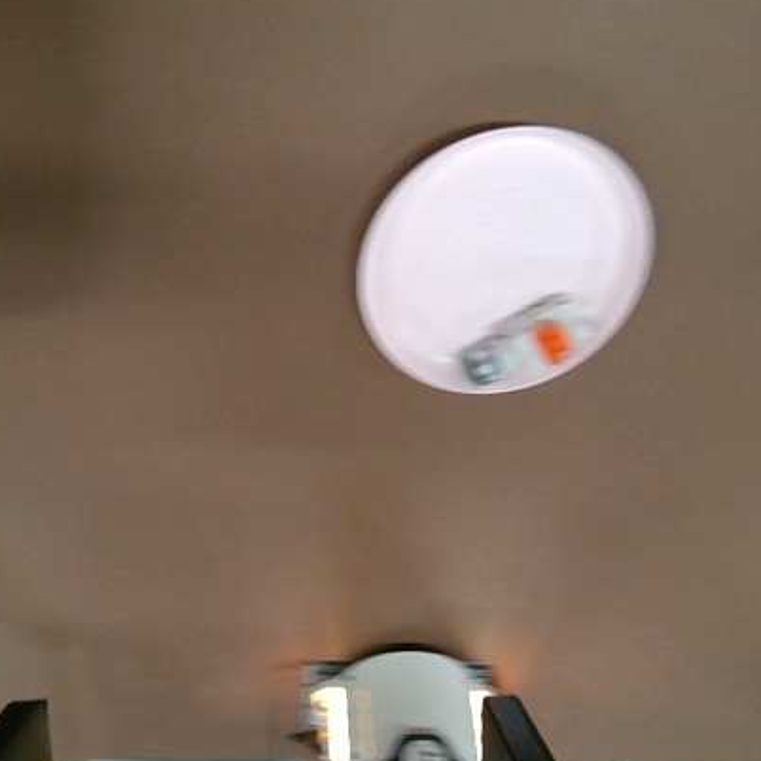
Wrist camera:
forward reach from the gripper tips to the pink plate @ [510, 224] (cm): 32.6
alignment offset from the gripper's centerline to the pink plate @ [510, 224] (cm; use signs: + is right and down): (14.0, -16.4)
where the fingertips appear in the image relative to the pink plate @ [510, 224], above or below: below
